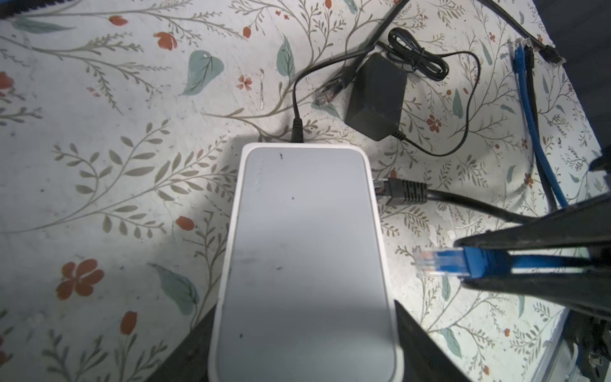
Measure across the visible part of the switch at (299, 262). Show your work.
True size ≈ 6.8 cm
Endpoints: (223, 262), (386, 262)
Size in the image = 386 - 223 = 163 px
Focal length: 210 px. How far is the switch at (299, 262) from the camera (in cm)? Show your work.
Depth = focal length * true size / size in the image = 210 * 6.8 / 163 = 8.8 cm
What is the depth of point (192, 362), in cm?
7.2
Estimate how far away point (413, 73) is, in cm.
21.5
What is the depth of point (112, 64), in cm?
11.8
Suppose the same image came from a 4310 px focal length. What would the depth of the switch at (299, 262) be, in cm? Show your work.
Depth = focal length * true size / size in the image = 4310 * 6.8 / 163 = 179.8 cm
